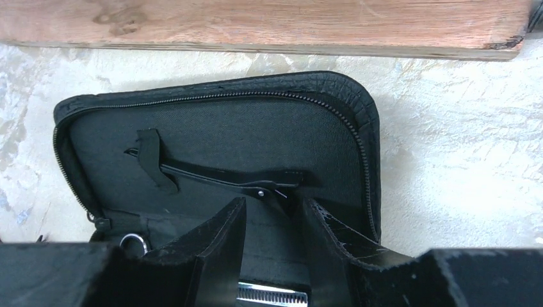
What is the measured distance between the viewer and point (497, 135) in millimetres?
135

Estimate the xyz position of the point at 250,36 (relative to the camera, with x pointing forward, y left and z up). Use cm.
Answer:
(17.4, 1.7, 7.6)

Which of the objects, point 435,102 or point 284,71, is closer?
point 435,102

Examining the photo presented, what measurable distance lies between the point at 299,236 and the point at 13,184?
0.994 ft

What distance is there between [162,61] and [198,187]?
0.362 feet

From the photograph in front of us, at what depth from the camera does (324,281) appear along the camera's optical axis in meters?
0.09

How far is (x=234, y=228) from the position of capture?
0.10 metres

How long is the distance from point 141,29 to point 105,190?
123 mm

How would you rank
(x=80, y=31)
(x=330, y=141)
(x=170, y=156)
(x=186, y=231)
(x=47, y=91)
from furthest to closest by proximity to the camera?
(x=47, y=91) → (x=80, y=31) → (x=186, y=231) → (x=170, y=156) → (x=330, y=141)

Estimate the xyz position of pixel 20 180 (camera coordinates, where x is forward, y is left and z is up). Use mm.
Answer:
(271, 253, -23)

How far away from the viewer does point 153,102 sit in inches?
6.12

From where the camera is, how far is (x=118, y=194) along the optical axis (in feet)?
0.66

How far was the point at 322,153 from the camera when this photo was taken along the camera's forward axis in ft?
0.44

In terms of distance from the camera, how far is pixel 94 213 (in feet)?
0.70

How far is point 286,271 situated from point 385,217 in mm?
65

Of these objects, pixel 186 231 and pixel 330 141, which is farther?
pixel 186 231

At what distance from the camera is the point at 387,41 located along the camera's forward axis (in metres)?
0.14

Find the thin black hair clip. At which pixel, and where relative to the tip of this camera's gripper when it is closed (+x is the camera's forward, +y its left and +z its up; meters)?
(217, 176), offset (0.011, 0.032, 0.015)
